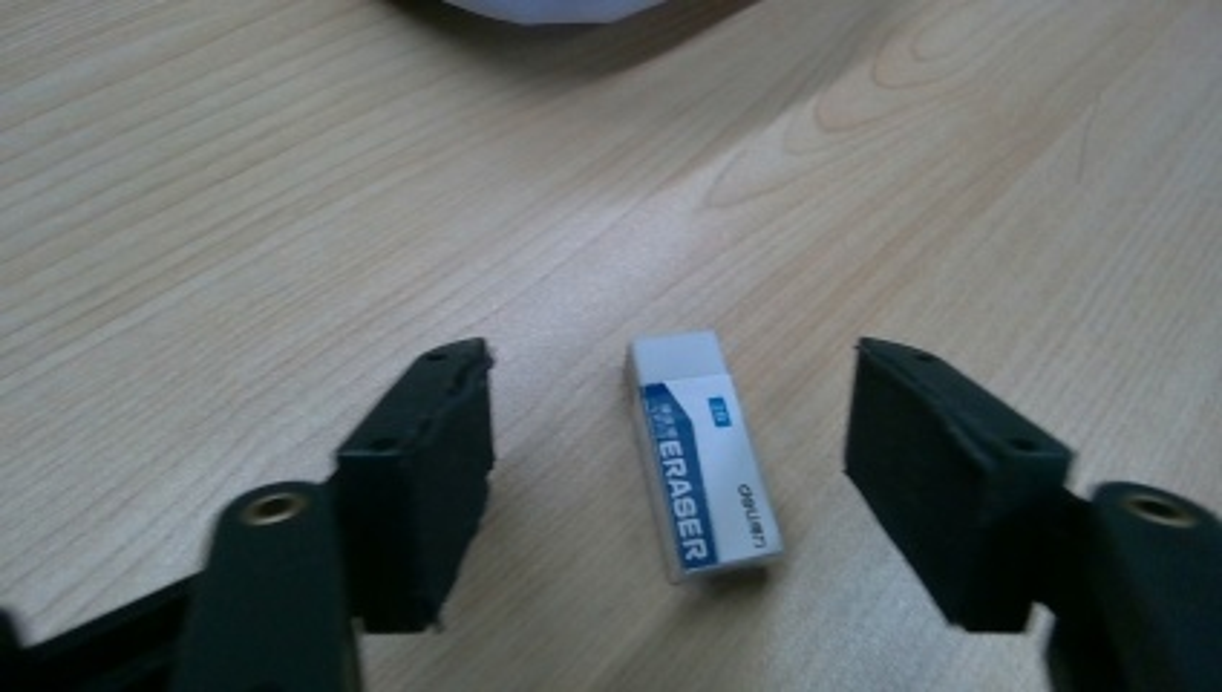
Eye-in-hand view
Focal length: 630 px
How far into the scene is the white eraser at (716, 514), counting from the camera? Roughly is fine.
It's roughly 0.10 m from the lens.
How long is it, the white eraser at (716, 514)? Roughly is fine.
Best guess, 0.04 m.
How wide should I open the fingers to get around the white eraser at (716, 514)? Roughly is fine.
0.02 m
